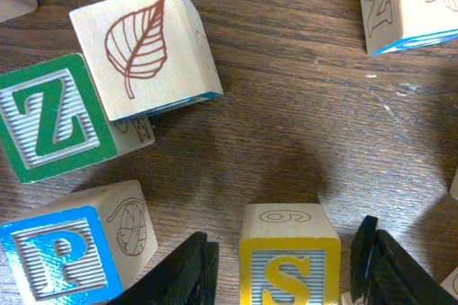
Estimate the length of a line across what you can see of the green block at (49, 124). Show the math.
True span ≈ 3.1 cm
Edges: (30, 67), (65, 171)
Span in the image = √((65 - 30)² + (171 - 67)²) = 110 px
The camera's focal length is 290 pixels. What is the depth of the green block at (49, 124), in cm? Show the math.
Distance from the camera = focal length · true span / span in the image = 290 · 3.1 / 110 = 8.2 cm
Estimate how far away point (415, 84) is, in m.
0.117
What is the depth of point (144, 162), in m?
0.117
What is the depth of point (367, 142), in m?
0.119
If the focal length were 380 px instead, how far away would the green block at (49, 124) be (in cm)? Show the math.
Distance from the camera = focal length · true span / span in the image = 380 · 3.1 / 110 = 10.7 cm
